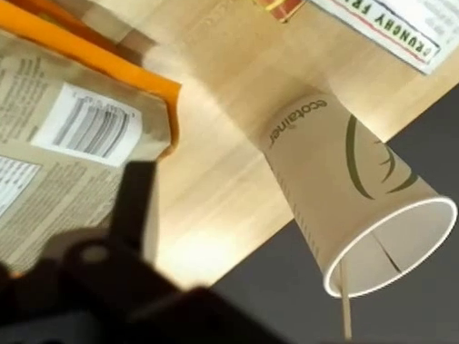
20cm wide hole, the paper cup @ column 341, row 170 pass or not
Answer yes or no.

Yes

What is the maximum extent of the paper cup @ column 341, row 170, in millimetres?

End to end, the paper cup @ column 341, row 170 spans about 128mm.

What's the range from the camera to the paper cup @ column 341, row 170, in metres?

Along the camera's viewing axis, the paper cup @ column 341, row 170 is 0.389m out.

